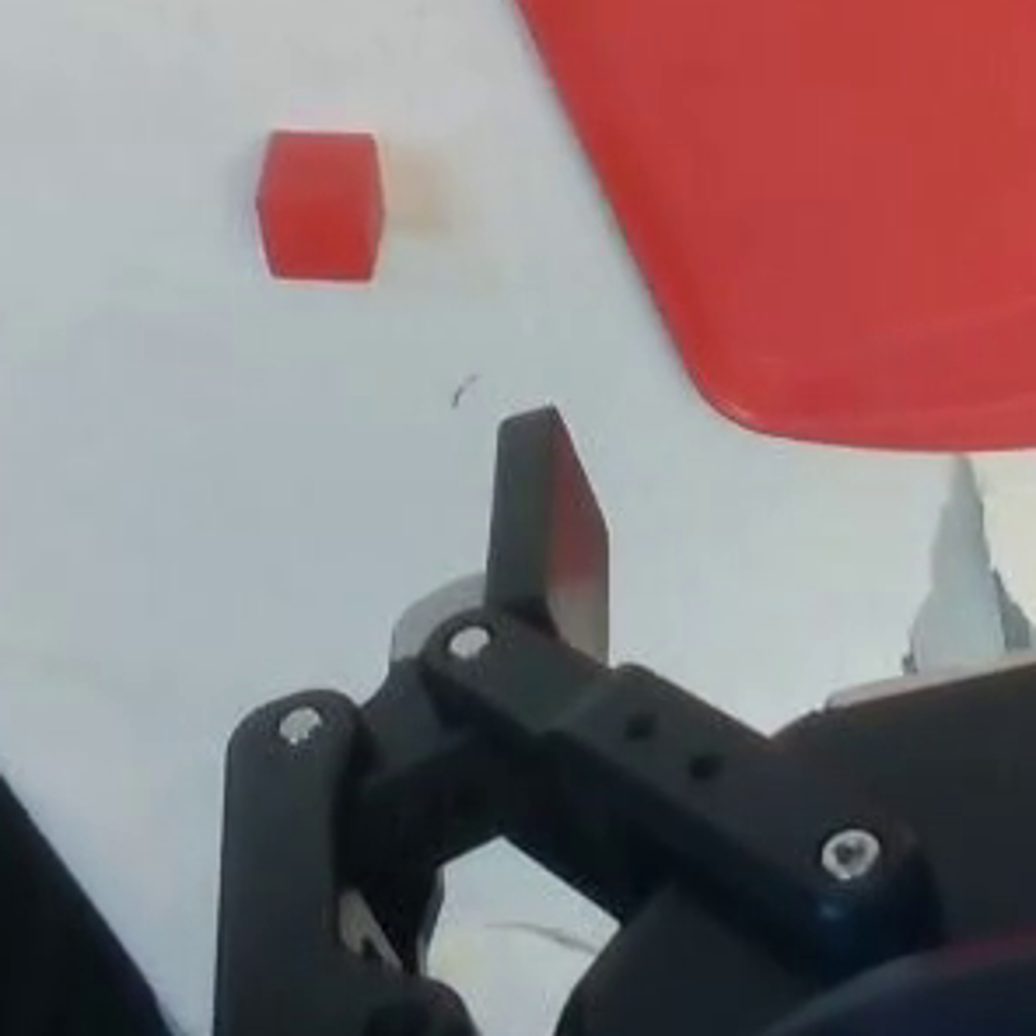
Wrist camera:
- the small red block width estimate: 3.4 cm.
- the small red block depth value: 56.8 cm.
